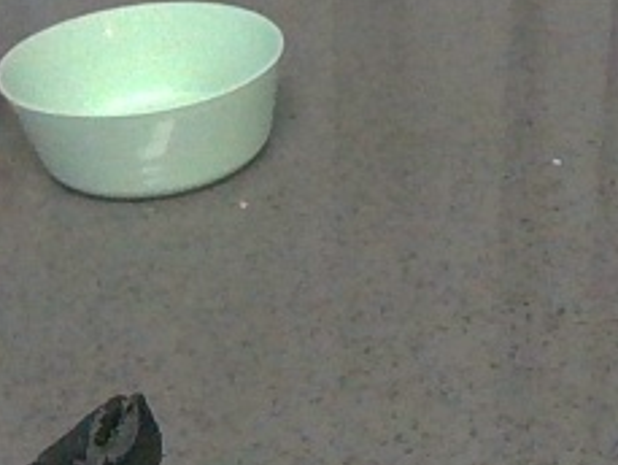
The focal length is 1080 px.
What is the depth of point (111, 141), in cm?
41.3
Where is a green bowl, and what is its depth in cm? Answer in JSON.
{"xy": [157, 74], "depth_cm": 51.6}
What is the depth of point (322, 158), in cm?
47.4
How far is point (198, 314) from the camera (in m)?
0.38
